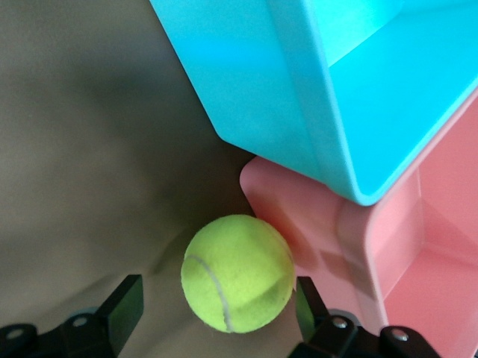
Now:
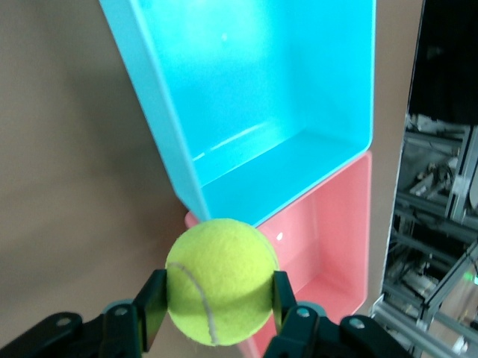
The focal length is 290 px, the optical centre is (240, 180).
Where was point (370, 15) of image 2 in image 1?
out of view
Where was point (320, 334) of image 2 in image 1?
on the gripper
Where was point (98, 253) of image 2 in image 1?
[78, 272]
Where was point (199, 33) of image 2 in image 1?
out of view
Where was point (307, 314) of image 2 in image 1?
on the gripper
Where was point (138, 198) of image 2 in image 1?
[139, 154]
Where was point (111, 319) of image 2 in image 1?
on the gripper
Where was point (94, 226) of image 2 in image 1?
[55, 217]
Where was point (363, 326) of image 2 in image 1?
on the gripper
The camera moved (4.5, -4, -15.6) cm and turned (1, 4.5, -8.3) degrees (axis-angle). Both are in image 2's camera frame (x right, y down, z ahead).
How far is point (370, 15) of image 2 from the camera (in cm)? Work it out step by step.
Match in image 1: out of view, so can't triangulate
Estimated depth ≈ 29.4 cm
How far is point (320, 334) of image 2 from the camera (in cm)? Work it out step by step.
Match in image 1: it moves with the camera, so can't triangulate
Estimated depth ≈ 10.6 cm
